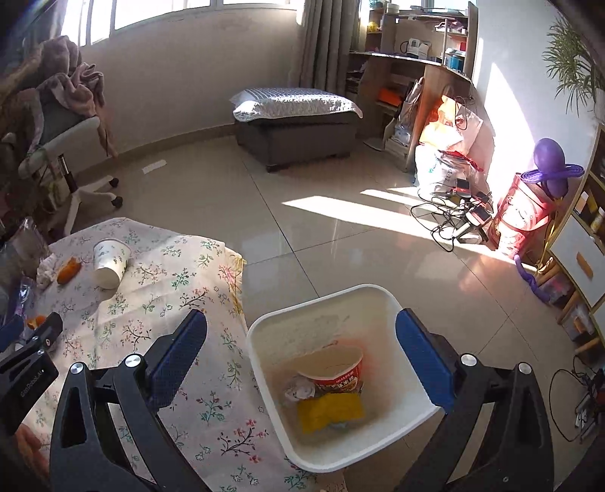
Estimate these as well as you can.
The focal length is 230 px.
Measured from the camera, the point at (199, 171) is 115cm away.
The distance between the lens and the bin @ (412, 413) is 25cm.
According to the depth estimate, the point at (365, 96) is 141cm from the camera.
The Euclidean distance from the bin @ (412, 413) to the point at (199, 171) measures 134cm.
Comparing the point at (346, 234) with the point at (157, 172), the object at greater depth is the point at (157, 172).
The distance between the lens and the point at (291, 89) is 119cm.
